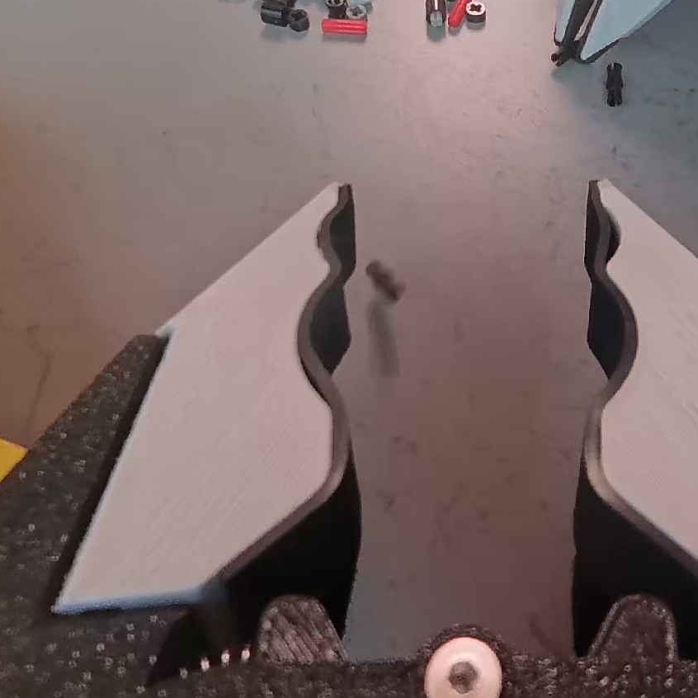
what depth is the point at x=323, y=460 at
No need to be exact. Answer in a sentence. Along the camera's viewing axis, the point at x=323, y=460 is 8 centimeters out.
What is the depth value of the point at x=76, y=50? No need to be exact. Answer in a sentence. The point at x=76, y=50 has a depth from the camera of 25 centimeters.
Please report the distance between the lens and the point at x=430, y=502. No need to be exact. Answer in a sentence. The point at x=430, y=502 is at a depth of 17 centimeters.
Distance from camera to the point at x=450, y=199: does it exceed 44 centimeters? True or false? false
